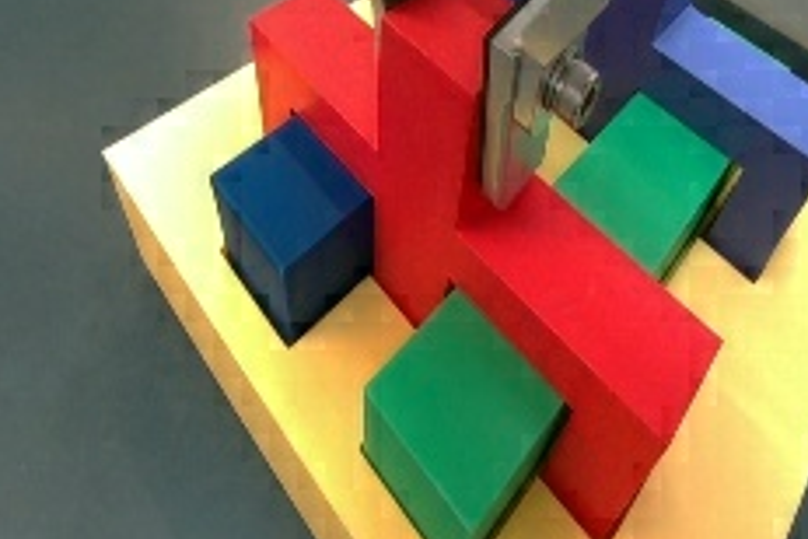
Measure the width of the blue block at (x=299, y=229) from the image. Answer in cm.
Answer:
4.5
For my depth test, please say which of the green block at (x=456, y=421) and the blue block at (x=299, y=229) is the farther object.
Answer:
blue block
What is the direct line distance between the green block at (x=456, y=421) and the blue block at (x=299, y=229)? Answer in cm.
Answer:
6.2
